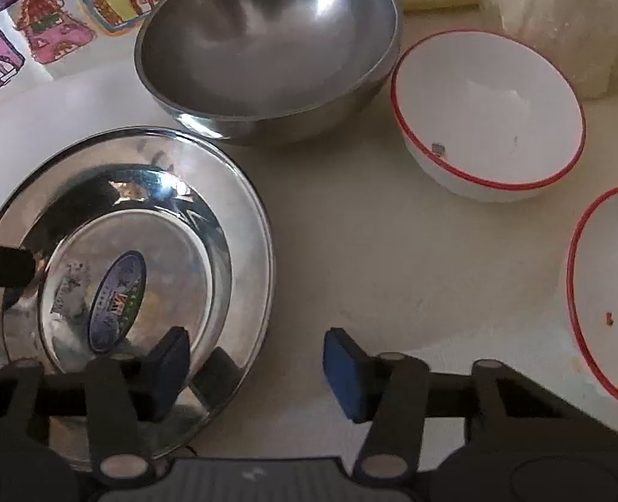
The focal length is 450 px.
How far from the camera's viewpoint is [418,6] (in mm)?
232

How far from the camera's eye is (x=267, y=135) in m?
0.174

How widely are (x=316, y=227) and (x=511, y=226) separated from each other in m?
0.088

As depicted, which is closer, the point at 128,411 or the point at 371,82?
the point at 128,411

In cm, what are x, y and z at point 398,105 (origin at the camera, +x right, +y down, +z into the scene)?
(3.8, -5.9, 17.3)

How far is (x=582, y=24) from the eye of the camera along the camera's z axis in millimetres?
163

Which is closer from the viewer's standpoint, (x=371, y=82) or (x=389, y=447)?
(x=389, y=447)

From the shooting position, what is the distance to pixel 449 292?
17.8cm

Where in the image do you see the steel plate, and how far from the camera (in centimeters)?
(130, 276), 19.6 centimeters

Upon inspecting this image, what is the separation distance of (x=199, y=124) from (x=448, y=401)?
13.7 centimetres

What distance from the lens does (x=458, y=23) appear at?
230mm

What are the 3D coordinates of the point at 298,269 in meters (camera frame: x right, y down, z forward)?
(-0.004, 0.008, 0.189)

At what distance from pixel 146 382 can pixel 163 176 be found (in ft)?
0.444

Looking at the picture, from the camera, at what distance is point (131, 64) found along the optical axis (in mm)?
251

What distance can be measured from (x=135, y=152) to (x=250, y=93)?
62mm

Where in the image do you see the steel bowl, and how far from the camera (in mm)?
(268, 48), 204 mm

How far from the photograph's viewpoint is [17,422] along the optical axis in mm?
58

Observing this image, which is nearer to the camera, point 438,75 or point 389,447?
point 389,447

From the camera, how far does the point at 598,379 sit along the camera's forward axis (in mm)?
124
